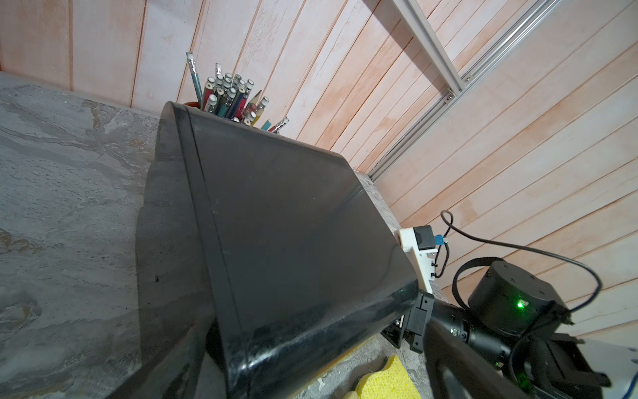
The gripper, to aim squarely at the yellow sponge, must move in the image down.
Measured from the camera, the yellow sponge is 315 millimetres away.
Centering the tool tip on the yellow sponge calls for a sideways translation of 104 millimetres to the right.
